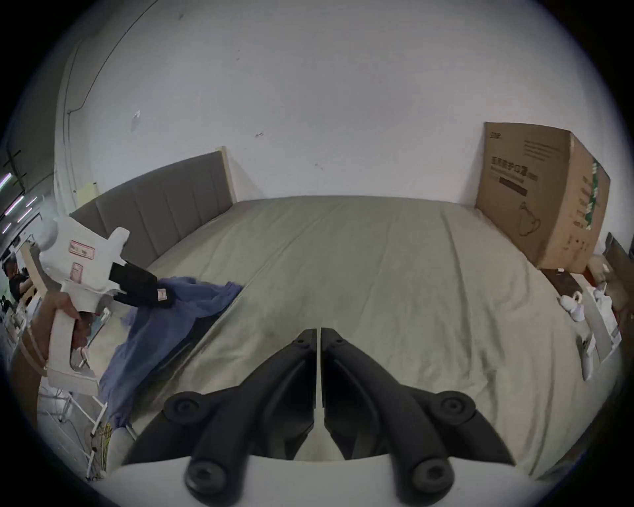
(1) What is the depth value of the spot at 294,195? Reply in plain English.
Solution: The spot at 294,195 appears at a camera distance of 1.068 metres.
(2) Tell me the distance from the viewpoint to the spot at 416,359. Reply in plain English.
Solution: Relative to the camera, the spot at 416,359 sits at a depth of 0.242 metres.
(3) Which is more close to camera, the spot at 362,164 or the spot at 242,243? Reply in plain English.
Solution: For the spot at 362,164 versus the spot at 242,243, closer to the camera is the spot at 242,243.
(4) Determine whether the spot at 303,187 or the spot at 244,248 is closer to the camera. Reply in plain English.
Solution: In the comparison between the spot at 303,187 and the spot at 244,248, the closer to the camera is the spot at 244,248.
(5) How far does the spot at 433,118 lie from the point of view of this shot? Reply in plain English.
Solution: The spot at 433,118 appears at a camera distance of 0.641 metres.
(6) Between the spot at 433,118 and the spot at 244,248, what's the distance? Reply in plain English.
Solution: The distance of the spot at 433,118 from the spot at 244,248 is about 1.035 metres.
(7) How far is the spot at 294,195 from the spot at 303,187? Reply in plain English.
Solution: The real-world distance between the spot at 294,195 and the spot at 303,187 is approximately 0.075 metres.
(8) Q: distance between the spot at 242,243 and the spot at 416,359? Reply in plain English.
Solution: distance from the spot at 242,243 to the spot at 416,359 is roughly 0.595 metres
